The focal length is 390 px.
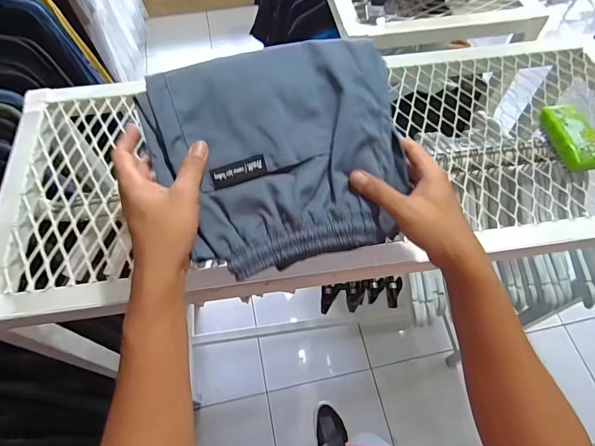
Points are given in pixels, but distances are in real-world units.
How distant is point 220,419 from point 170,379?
1187 millimetres

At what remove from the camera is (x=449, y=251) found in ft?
1.180

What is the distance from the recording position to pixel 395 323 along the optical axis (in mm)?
1406

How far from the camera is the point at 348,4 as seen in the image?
74.7 centimetres

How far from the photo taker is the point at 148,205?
334 mm

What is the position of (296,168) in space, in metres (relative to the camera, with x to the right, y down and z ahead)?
(-0.001, -0.056, 0.396)

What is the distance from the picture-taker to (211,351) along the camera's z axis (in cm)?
145.0

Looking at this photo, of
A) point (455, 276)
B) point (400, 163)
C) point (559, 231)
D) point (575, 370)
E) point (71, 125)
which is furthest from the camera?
point (575, 370)

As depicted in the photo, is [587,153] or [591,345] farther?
[591,345]

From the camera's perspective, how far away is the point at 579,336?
5.085ft

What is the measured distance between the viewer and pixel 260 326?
1.516 metres

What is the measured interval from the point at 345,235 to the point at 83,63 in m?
1.300

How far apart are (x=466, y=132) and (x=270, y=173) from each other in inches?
14.16

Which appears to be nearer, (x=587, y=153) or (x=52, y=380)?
(x=587, y=153)

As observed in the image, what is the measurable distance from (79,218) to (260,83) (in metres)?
0.321

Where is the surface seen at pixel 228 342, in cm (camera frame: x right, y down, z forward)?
(-26.5, 46.0, 148.1)

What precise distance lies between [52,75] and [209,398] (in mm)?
1148

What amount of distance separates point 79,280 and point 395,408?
48.40 inches

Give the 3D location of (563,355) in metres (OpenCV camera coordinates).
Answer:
(1.039, 0.517, 1.502)

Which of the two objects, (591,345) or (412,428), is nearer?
(412,428)

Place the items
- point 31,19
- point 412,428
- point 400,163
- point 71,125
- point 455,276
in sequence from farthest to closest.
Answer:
1. point 412,428
2. point 31,19
3. point 71,125
4. point 400,163
5. point 455,276

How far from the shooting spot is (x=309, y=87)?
1.322 feet

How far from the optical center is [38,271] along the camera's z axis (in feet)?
1.584
